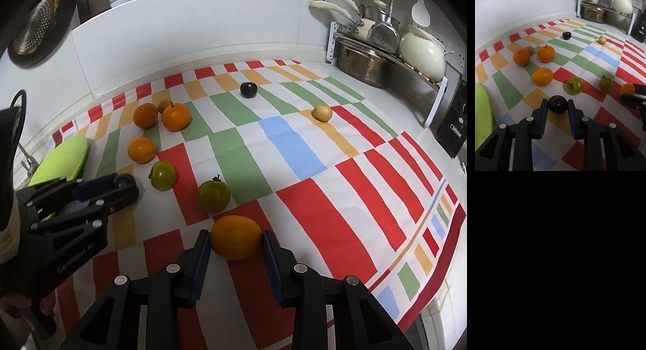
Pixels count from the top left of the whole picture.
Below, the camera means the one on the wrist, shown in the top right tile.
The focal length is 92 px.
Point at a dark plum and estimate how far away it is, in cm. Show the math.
Location: (558, 106)
Edges: (550, 97), (565, 112)
Size in the image = sqrt((565 - 550)^2 + (112 - 97)^2) = 21 px
Actual size ≈ 2.8 cm
Distance from the camera = focal length * actual size / size in the image = 92 * 2.8 / 21 = 12.3 cm
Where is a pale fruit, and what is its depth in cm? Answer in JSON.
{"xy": [601, 40], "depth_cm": 26.8}
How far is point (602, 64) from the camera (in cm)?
20.7
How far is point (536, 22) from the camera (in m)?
0.359
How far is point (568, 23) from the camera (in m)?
0.434
